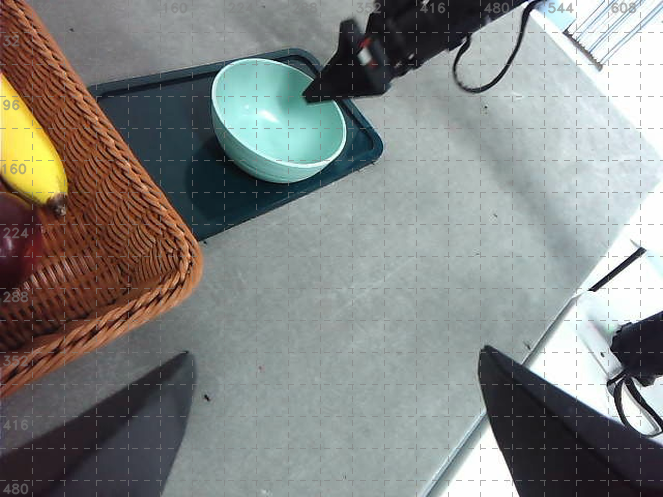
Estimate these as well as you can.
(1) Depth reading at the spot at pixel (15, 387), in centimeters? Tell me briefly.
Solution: It's 23.0cm away.
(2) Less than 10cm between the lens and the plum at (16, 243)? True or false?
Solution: false
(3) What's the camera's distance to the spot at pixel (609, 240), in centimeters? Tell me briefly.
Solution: Somewhere near 64.6cm.
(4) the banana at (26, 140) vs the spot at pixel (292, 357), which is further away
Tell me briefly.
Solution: I think the spot at pixel (292, 357).
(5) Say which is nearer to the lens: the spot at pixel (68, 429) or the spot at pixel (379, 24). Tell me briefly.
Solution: That would be the spot at pixel (68, 429).
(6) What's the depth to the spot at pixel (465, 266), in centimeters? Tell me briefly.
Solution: Roughly 49.9cm.
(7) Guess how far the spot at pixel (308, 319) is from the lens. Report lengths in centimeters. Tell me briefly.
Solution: That's 38.7cm.
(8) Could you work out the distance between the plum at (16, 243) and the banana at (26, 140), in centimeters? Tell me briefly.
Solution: approx 7.7cm
